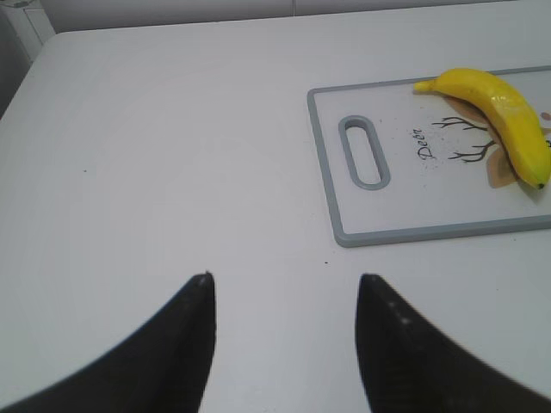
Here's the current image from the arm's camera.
**For alignment with the board at (387, 207), what lateral step should the arm take, in cm? Number only. Use signs: + is left.**
-10.1

**What distance along the pointing axis separates the jaws from the board at (387, 207), in cm? Number only.**
27.3

